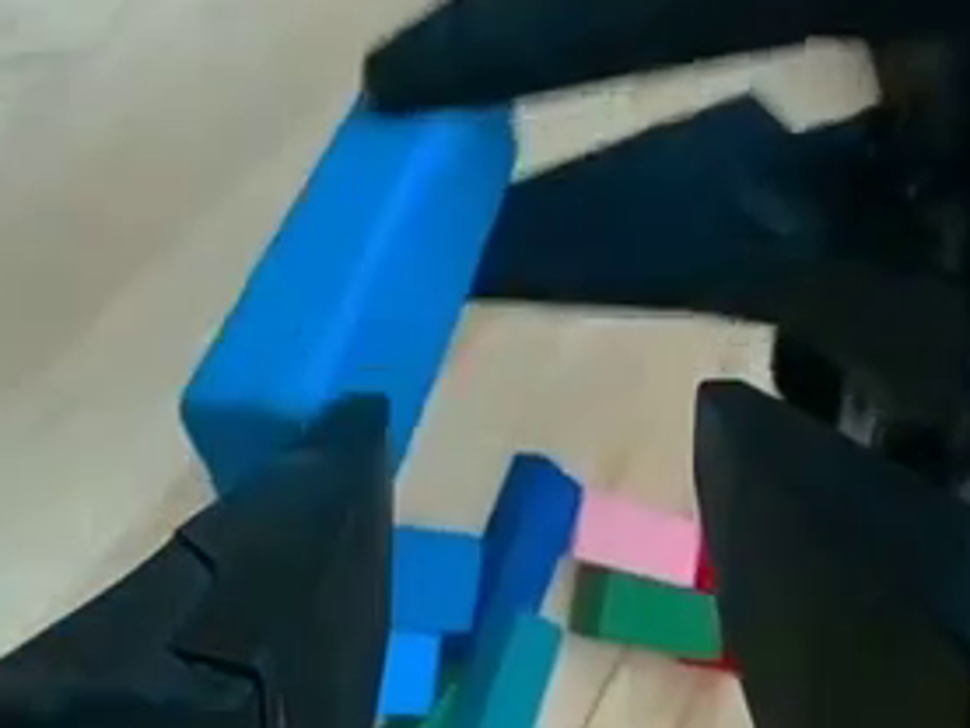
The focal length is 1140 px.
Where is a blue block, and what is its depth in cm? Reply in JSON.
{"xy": [355, 295], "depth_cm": 12.0}
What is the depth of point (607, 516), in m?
0.406
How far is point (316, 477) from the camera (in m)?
0.083
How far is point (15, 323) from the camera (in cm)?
26.8
